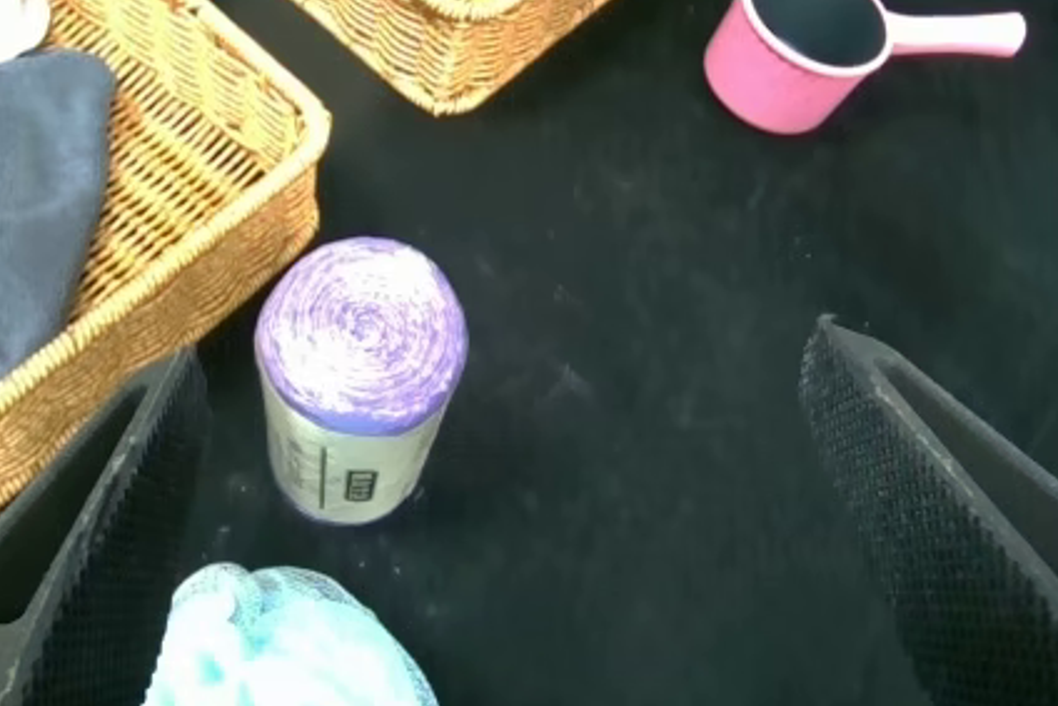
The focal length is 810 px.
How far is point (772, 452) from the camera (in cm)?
37.6
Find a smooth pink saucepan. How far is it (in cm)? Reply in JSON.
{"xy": [807, 38], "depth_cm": 44.9}
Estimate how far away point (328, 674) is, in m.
0.226
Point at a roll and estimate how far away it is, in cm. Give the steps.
Pixel: (363, 343)
Opposite edges: (264, 392), (462, 367)
Size in pixels = sqrt((462 - 264)^2 + (392 - 367)^2) = 200 px
Actual size: about 5.9 cm
Depth = focal length * actual size / size in pixels = 810 * 5.9 / 200 = 23.9 cm
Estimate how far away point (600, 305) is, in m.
0.390
